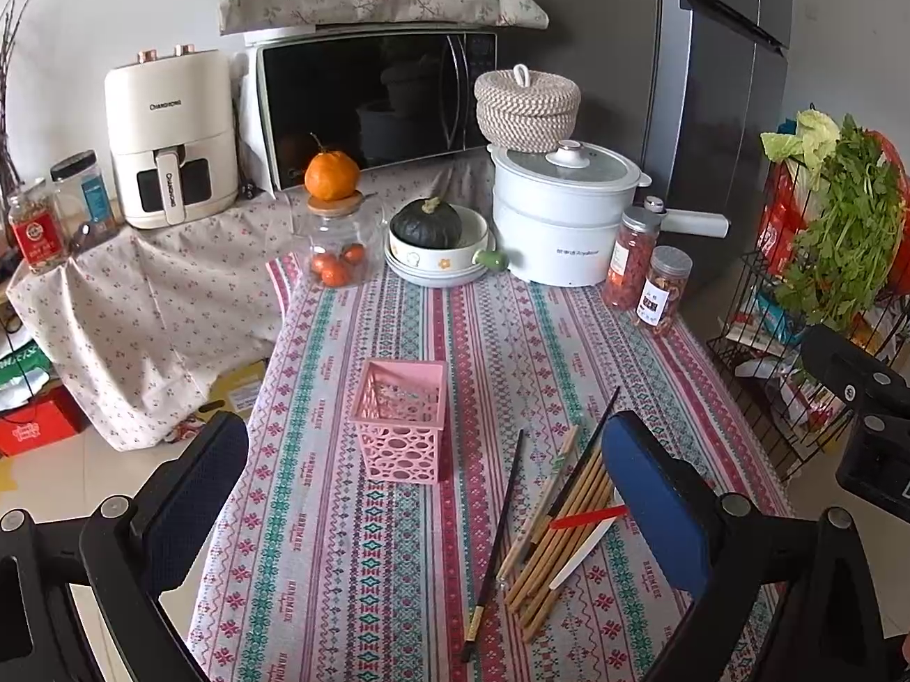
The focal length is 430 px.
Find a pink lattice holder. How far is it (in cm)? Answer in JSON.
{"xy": [399, 405], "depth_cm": 42.7}
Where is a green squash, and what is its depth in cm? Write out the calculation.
Position in the image: (430, 223)
Edges: (390, 223), (461, 223)
Span in the image = 461 - 390 = 71 px
Actual span ~ 10.8 cm
Depth = focal length * actual span / span in the image = 430 * 10.8 / 71 = 65.4 cm
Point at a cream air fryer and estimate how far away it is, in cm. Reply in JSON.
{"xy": [171, 125], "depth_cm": 56.9}
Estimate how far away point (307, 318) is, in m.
0.60
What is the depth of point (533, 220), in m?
0.60
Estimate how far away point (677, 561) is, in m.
0.06
